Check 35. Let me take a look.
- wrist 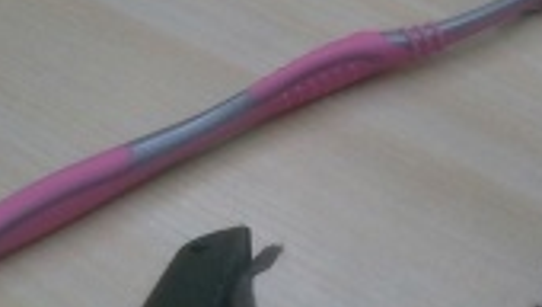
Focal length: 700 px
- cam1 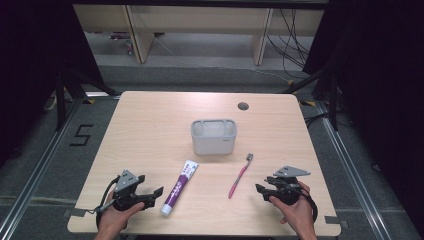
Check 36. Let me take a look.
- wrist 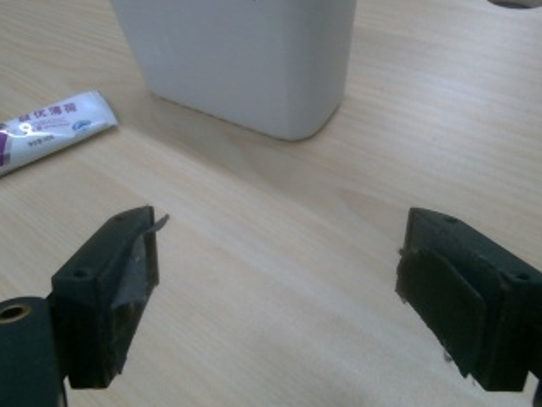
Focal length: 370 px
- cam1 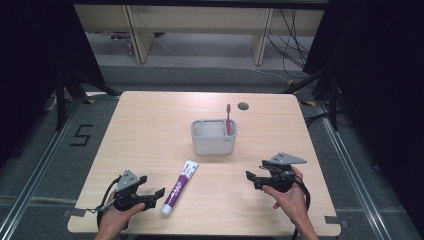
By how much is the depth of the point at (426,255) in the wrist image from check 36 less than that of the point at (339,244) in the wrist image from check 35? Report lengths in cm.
6.8 centimeters.
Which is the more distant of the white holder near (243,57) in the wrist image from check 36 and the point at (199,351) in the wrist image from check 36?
The white holder near (243,57) in the wrist image from check 36.
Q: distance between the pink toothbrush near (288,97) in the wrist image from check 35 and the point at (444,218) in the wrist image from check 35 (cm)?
5.1 centimeters.
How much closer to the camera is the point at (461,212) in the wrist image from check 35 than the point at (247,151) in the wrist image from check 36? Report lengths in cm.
7.8 centimeters.
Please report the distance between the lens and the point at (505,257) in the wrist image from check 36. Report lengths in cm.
7.5 centimeters.
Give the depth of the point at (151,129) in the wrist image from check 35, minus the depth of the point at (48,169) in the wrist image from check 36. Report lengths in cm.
-5.2 centimeters.
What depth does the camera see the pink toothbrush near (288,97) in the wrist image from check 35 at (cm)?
17.9 centimeters.
